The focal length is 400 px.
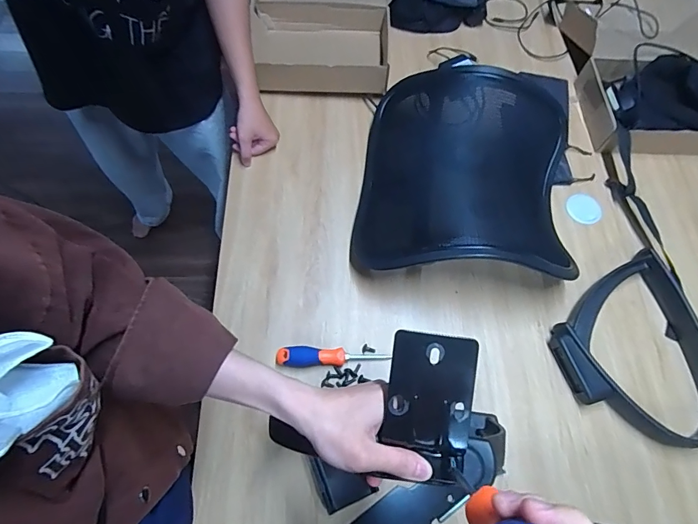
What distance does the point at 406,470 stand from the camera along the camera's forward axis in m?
0.338

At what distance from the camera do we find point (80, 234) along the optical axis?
0.381 m

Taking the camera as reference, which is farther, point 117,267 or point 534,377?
point 534,377

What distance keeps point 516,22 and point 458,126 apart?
1.458 ft

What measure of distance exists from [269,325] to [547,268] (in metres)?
0.458

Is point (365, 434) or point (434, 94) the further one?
point (434, 94)

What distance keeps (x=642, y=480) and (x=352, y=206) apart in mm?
644

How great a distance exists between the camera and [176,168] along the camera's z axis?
5.410 ft

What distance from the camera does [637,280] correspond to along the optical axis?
736 millimetres

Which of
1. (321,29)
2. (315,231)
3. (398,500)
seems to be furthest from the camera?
(321,29)

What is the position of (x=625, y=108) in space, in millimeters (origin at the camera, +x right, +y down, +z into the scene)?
(600, -333, 878)

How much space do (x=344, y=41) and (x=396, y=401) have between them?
0.940 m

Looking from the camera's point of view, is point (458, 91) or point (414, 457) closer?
point (414, 457)

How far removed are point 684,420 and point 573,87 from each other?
28.60 inches

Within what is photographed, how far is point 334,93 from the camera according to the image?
89.3 centimetres

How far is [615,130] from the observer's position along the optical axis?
0.835 m

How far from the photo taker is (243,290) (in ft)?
2.358

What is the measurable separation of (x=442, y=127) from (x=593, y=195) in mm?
338

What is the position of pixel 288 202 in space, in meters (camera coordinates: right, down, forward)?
(-0.119, -0.118, 0.798)

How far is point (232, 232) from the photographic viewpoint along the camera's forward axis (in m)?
0.777

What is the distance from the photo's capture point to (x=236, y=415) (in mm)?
631

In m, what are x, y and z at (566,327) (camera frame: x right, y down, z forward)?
(0.360, 0.109, 0.670)

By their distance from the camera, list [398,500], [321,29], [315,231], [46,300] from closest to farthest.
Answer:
[46,300]
[398,500]
[315,231]
[321,29]
